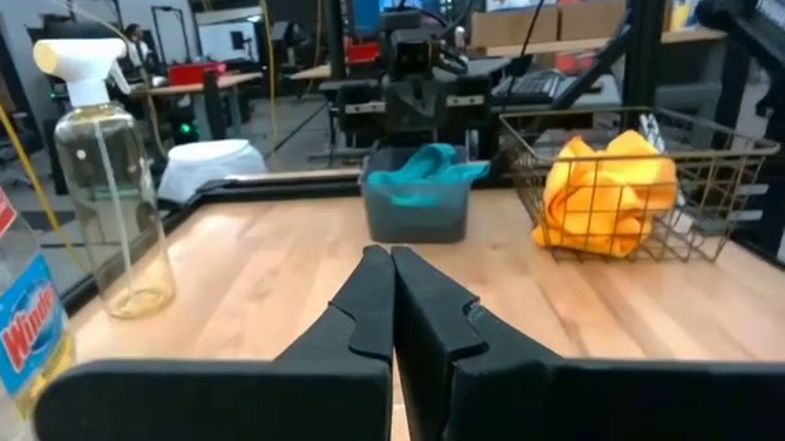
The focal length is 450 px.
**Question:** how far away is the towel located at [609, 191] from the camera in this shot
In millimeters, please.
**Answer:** About 474mm

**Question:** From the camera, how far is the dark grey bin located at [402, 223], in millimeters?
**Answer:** About 560mm

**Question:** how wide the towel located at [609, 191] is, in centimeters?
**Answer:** About 13.3cm

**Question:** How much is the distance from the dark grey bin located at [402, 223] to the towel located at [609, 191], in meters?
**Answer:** About 0.233m

